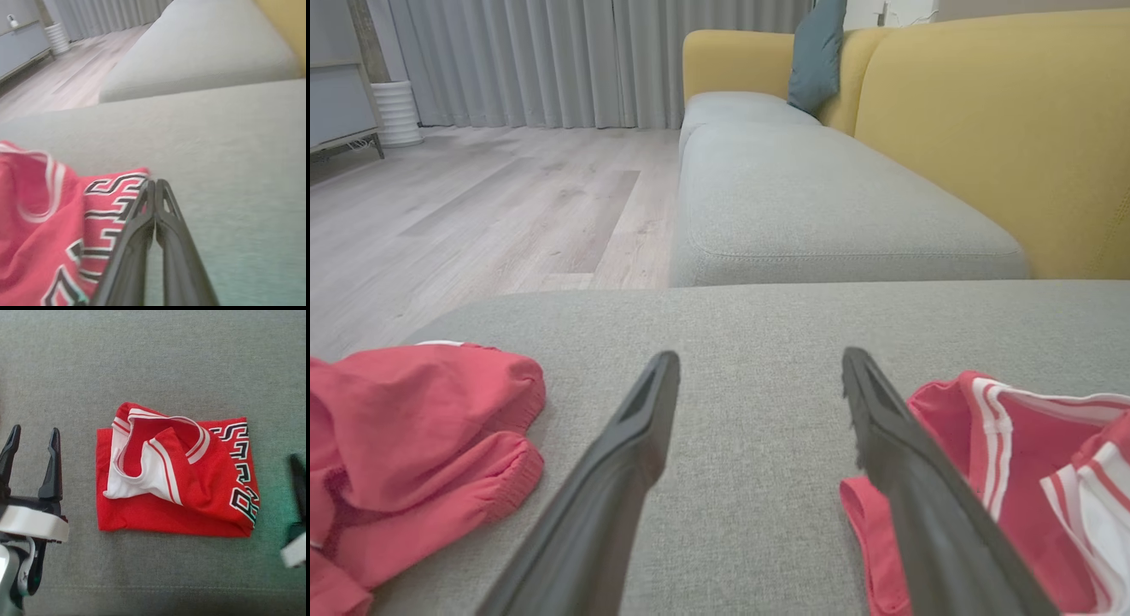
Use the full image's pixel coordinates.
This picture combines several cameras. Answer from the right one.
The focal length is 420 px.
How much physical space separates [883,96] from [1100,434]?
134.1 centimetres

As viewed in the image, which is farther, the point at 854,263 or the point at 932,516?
the point at 854,263

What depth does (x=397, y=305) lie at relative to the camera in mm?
1110

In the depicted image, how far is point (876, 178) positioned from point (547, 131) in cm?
318.3

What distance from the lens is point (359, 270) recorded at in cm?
128.4

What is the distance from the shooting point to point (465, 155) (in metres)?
2.554

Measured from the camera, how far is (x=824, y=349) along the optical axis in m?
0.311

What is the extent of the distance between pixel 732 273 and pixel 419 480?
437 millimetres

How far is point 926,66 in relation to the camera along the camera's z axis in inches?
39.66

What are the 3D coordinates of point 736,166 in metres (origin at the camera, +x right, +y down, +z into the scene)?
(0.037, -0.296, 0.887)

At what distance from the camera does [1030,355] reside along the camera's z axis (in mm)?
296

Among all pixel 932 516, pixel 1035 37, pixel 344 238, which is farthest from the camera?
pixel 344 238

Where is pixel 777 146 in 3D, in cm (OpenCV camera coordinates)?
(14.7, -40.9, 105.9)

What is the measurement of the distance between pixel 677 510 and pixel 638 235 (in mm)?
1377

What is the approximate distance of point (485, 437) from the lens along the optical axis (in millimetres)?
221

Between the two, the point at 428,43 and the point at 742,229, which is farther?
the point at 428,43

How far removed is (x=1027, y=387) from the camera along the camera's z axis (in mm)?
265
